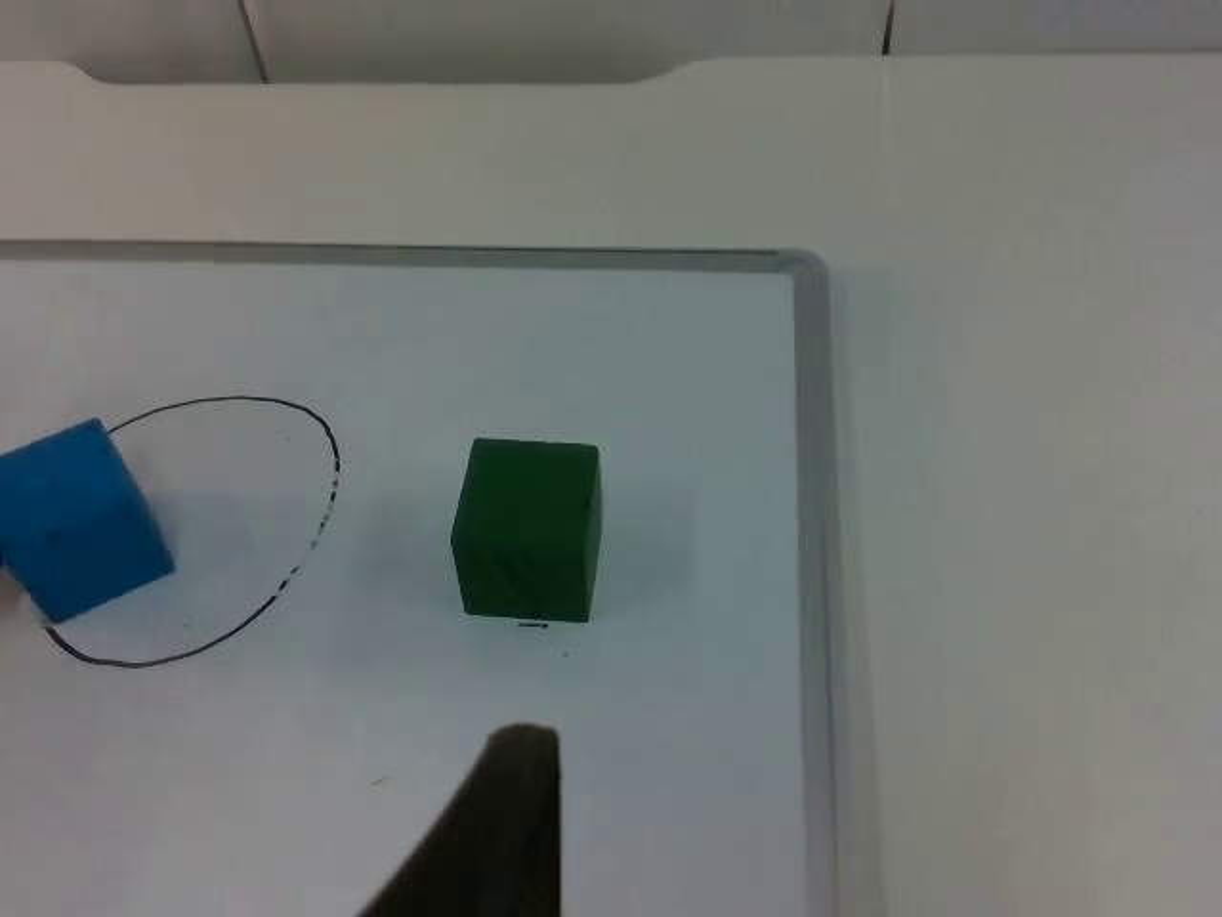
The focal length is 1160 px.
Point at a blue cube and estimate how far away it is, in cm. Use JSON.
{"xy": [81, 520], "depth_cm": 43.0}
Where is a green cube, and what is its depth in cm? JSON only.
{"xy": [527, 530], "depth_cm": 41.2}
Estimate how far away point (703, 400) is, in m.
0.520
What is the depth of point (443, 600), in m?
0.456
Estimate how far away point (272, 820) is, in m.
0.400
